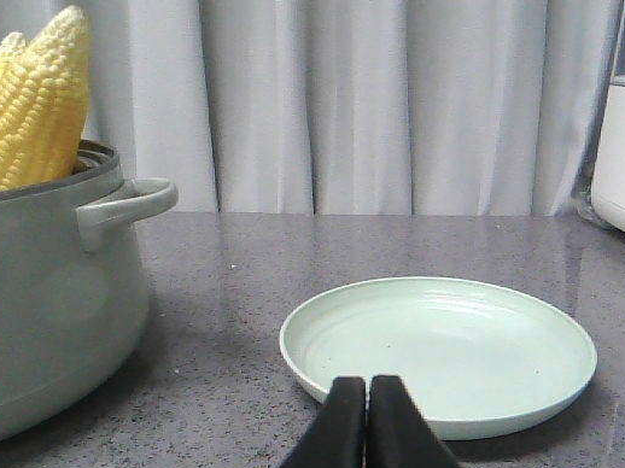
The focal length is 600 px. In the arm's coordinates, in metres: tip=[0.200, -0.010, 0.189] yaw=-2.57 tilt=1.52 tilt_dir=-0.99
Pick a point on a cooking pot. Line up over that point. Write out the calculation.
Cooking pot: pixel (64, 284)
Where the gripper would land: below the image
Error right in the image ≈ -0.154 m
Error up in the image ≈ 0.181 m
Image right, in the arm's axes = (cos(yaw), sin(yaw)) = (cos(-2.57), sin(-2.57)) = (-0.841, -0.541)
Image up, in the arm's axes = (-sin(yaw), cos(yaw)) = (0.541, -0.841)
Move = error right × image right + error up × image up = -0.154 × (-0.841, -0.541) + 0.181 × (0.541, -0.841) = (0.227, -0.069) m
New position = tip + move = (0.200, -0.010) + (0.227, -0.069) = (0.427, -0.079) m
Distance to move = √(0.227² + (-0.069)²) = 0.237 m
Lined up before the move (within 0.02 m)? 0.237 ≥ 0.02, so no
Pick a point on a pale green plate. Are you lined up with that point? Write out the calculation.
Pale green plate: pixel (491, 361)
Where the gripper would land: below the image
Error right in the image ≈ 0.083 m
Error up in the image ≈ 0.242 m
Image right, in the arm's axes = (cos(yaw), sin(yaw)) = (cos(-2.57), sin(-2.57)) = (-0.841, -0.541)
Image up, in the arm's axes = (-sin(yaw), cos(yaw)) = (0.541, -0.841)
Move = error right × image right + error up × image up = 0.083 × (-0.841, -0.541) + 0.242 × (0.541, -0.841) = (0.061, -0.248) m
New position = tip + move = (0.200, -0.010) + (0.061, -0.248) = (0.261, -0.258) m
Distance to move = √(0.061² + (-0.248)²) = 0.255 m
Lined up (within 0.02 m)? 0.255 ≥ 0.02, so no
